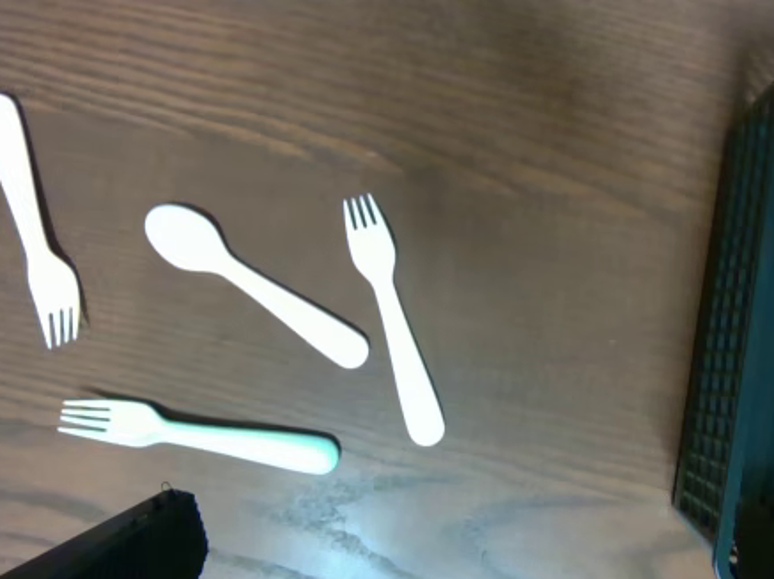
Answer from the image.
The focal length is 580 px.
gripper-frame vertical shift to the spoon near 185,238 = Down: 38 mm.
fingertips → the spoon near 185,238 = 318 mm.
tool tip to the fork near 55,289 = 354 mm.
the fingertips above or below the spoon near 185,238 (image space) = Below.
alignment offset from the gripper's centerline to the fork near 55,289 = Left: 246 mm / down: 63 mm.
